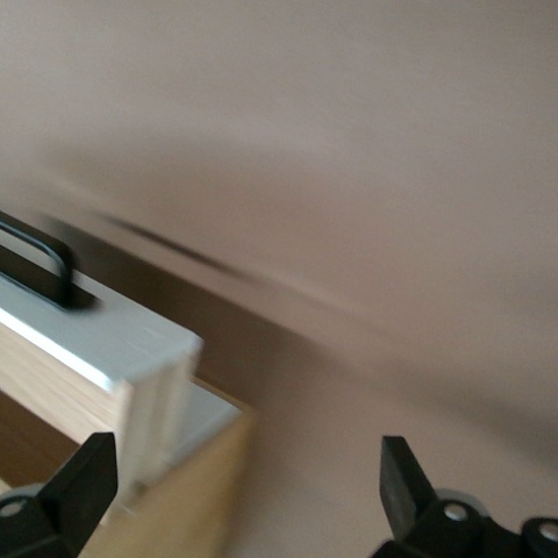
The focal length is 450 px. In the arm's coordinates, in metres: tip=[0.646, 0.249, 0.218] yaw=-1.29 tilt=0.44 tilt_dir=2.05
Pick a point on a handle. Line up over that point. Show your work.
Handle: at (58, 290)
Spot straight below the gripper: (377, 307)
Gap right in the picture ≈ -0.191 m
Gap up in the picture ≈ 0.025 m
Picture right, in the arm's axes = (cos(yaw), sin(yaw)) = (cos(-1.29), sin(-1.29)) = (0.277, -0.961)
Picture up, in the arm's axes = (-sin(yaw), cos(yaw)) = (0.961, 0.277)
Move = gap right * picture right + gap up * picture up = -0.191 * (0.277, -0.961) + 0.025 * (0.961, 0.277) = (-0.029, 0.190) m
Goal = tip + move = (0.646, 0.249) + (-0.029, 0.190) = (0.617, 0.439) m
Distance to move = sqrt((-0.029)^2 + 0.190^2) = 0.192 m
Lined up already (within 0.02 m)? 0.192 >= 0.02, so no
